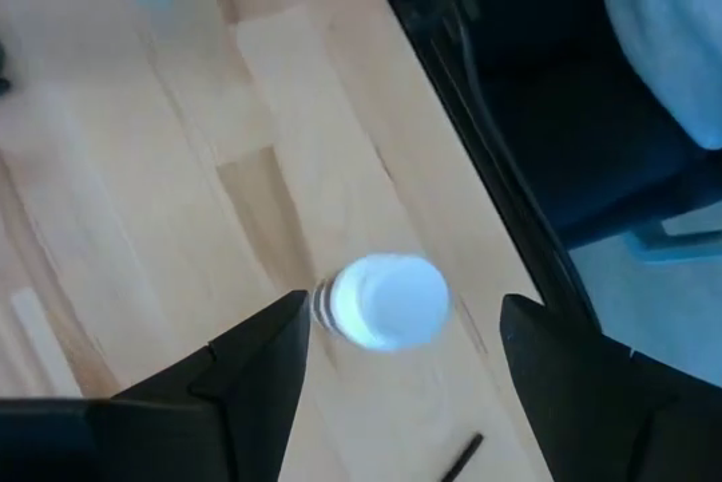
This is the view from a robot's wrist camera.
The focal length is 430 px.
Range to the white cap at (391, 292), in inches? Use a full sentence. Along the camera's viewing axis, the white cap at (391, 292) is 5.0 inches out.
